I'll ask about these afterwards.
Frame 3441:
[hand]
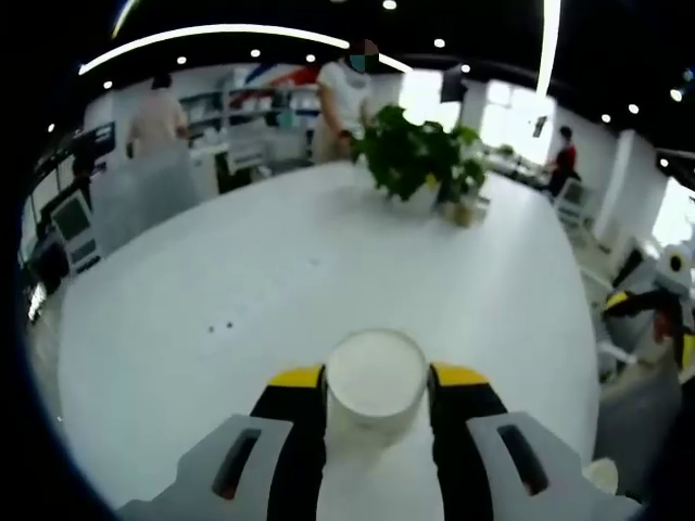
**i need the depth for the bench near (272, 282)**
Seen from the camera, the bench near (272, 282) lies at a depth of 377 mm.

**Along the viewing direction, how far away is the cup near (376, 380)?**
The distance between the lens and the cup near (376, 380) is 100 mm.

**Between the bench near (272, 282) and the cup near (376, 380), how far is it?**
From the cup near (376, 380) to the bench near (272, 282) it is 329 mm.

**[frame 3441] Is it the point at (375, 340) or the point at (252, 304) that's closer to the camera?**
Measured from the camera, the closer of the point at (375, 340) and the point at (252, 304) is the point at (375, 340).

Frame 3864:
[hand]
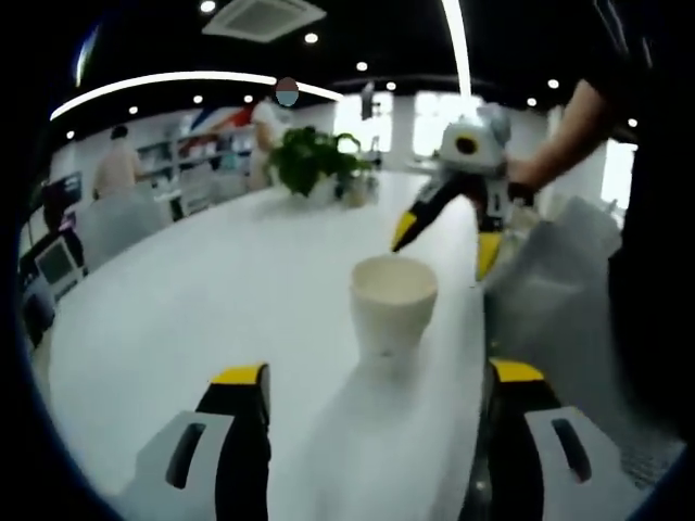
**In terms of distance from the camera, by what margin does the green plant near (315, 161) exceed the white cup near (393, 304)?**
Along the optical axis, the green plant near (315, 161) is offset behind the white cup near (393, 304) by 530 mm.

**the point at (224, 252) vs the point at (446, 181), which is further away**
Of the pair the point at (224, 252) and the point at (446, 181), the one farther out is the point at (224, 252).

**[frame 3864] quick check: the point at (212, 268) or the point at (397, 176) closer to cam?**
The nearer to the camera, of the point at (212, 268) and the point at (397, 176), is the point at (212, 268).

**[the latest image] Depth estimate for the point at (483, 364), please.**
The depth at the point at (483, 364) is 230 mm.

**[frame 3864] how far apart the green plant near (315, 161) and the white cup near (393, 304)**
The distance from the green plant near (315, 161) to the white cup near (393, 304) is 679 mm.

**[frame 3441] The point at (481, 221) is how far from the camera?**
Seen from the camera, the point at (481, 221) lies at a depth of 670 mm.

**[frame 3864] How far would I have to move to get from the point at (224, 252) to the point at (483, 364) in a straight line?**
The Euclidean distance from the point at (224, 252) to the point at (483, 364) measures 573 mm.

